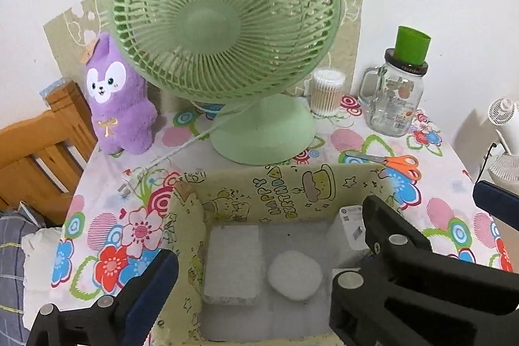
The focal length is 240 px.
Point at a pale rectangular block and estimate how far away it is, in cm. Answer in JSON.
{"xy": [233, 263], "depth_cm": 21.9}
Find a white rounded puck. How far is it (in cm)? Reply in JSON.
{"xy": [295, 275], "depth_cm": 22.7}
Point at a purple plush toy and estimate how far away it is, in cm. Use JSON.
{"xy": [120, 97], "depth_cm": 30.1}
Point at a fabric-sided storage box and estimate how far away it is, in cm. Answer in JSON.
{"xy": [228, 194], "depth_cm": 22.5}
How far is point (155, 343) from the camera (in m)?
0.120
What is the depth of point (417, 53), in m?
0.253
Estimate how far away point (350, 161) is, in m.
0.344
